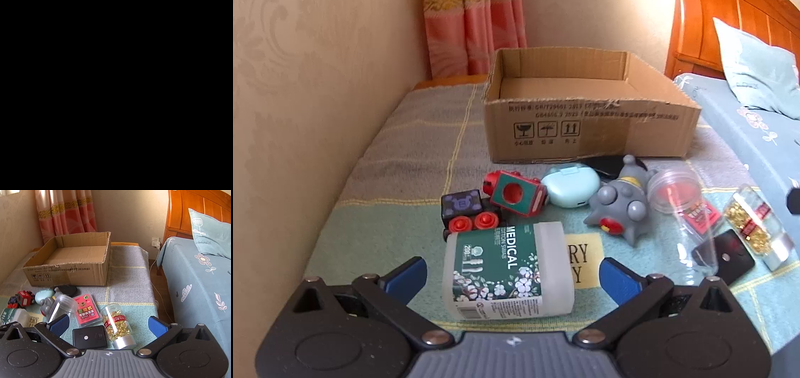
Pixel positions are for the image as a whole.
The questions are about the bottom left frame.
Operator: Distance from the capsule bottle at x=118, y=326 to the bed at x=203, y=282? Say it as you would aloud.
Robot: fifty-seven centimetres
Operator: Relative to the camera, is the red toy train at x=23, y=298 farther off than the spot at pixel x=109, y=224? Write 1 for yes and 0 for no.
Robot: 0
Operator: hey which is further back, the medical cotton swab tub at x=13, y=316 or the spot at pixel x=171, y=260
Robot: the spot at pixel x=171, y=260
